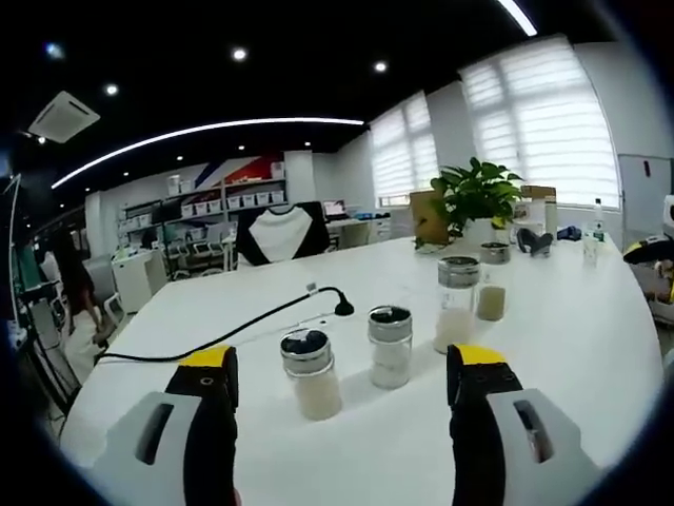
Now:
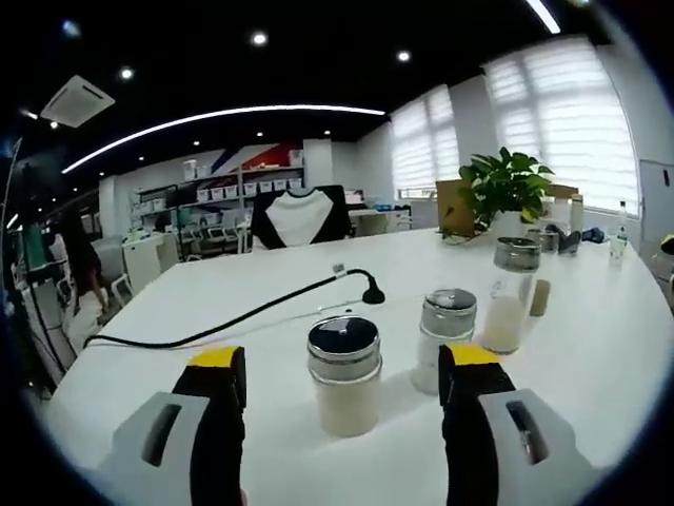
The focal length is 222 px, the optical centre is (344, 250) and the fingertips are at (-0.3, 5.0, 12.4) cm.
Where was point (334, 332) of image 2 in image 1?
[297, 341]
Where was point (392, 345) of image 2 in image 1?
[356, 349]
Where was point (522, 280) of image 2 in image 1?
[470, 292]
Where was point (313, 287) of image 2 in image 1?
[290, 304]
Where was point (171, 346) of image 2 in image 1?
[171, 359]
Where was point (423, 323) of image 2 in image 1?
[370, 333]
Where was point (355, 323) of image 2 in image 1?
[312, 334]
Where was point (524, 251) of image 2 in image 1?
[463, 271]
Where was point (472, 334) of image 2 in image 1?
[410, 340]
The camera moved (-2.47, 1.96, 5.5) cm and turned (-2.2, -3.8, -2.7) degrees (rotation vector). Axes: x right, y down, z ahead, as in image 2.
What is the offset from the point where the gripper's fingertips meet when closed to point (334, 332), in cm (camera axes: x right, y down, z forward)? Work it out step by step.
In image 1: (297, 341)
Lens distortion: too large to triangulate
Estimated depth ≈ 12.4 cm
Right of the camera ≈ -0.6 cm
Down from the camera ≈ 4.8 cm
From the fingertips = (right, down, depth) − fingertips = (-0.6, 4.8, 12.4) − (-0.3, 5.0, 12.4) = (-0.3, -0.2, 0.0) cm
Between the fingers? yes
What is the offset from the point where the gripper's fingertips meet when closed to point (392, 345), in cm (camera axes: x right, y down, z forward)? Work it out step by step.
In image 1: (356, 349)
Lens distortion: too large to triangulate
Estimated depth ≈ 23.8 cm
Right of the camera ≈ 5.6 cm
Down from the camera ≈ 11.0 cm
From the fingertips = (right, down, depth) − fingertips = (5.6, 11.0, 23.8) − (-0.3, 5.0, 12.4) = (5.9, 6.0, 11.4) cm
Between the fingers? no
